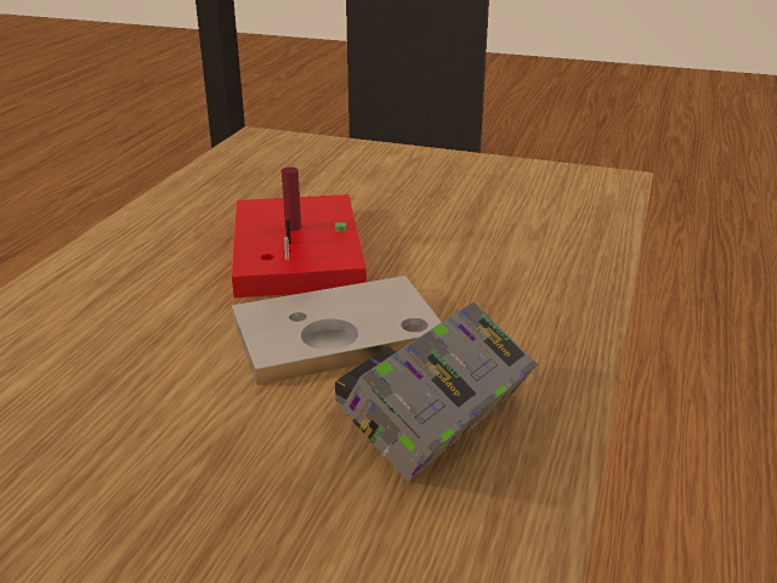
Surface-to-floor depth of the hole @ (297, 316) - 0.5 cm
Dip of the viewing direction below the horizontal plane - 30 degrees
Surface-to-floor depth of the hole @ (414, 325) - 0.8 cm
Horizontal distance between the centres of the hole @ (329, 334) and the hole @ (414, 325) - 8.1 cm
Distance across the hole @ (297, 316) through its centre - 1.7 cm
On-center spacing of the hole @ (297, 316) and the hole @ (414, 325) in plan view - 11.2 cm
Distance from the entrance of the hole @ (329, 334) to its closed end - 1.2 cm
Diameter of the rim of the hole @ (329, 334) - 5.3 cm
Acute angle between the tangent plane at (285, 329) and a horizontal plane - 0 degrees
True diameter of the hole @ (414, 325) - 2.6 cm
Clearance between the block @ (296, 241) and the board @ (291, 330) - 1.5 cm
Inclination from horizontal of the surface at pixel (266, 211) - 0 degrees
